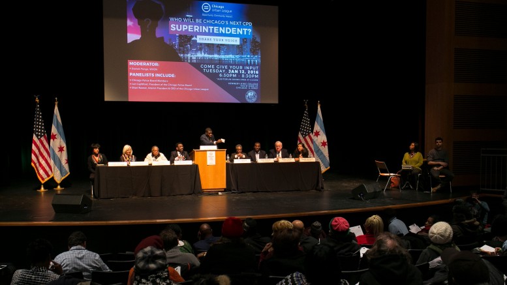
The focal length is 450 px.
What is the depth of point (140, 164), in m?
8.59
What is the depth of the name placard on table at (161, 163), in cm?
875.0
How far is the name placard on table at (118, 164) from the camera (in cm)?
847.7
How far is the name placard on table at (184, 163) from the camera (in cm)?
880.5
